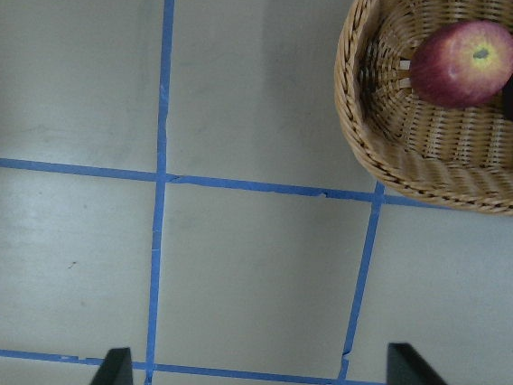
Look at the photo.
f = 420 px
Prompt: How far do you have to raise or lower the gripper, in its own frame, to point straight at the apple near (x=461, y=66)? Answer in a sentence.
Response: Measured in the wrist cam image, the apple near (x=461, y=66)'s vertical distance from the end effector's aim line is 150 millimeters up.

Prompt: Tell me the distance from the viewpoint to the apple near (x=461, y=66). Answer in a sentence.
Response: Relative to the camera, the apple near (x=461, y=66) sits at a depth of 348 millimeters.

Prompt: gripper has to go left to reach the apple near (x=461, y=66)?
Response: no

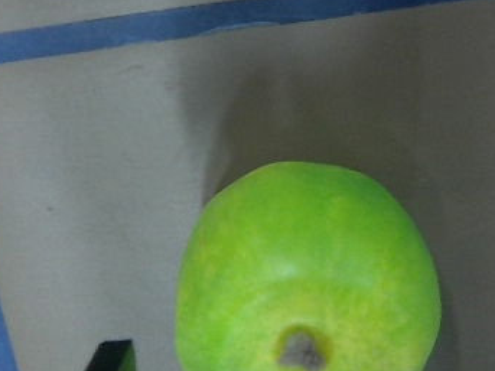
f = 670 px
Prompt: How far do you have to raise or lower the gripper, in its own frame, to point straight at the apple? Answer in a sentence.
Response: Measured in the wrist cam image, the apple's vertical distance from the end effector's aim line is 5 millimeters up.

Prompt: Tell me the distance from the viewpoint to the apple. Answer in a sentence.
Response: Relative to the camera, the apple sits at a depth of 170 millimeters.

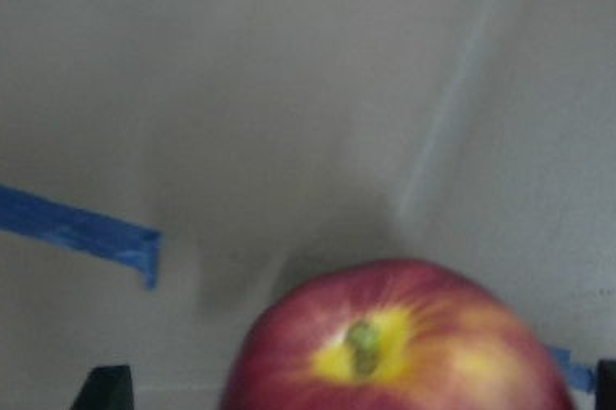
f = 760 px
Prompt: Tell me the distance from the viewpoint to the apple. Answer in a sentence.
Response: Relative to the camera, the apple sits at a depth of 132 millimeters.

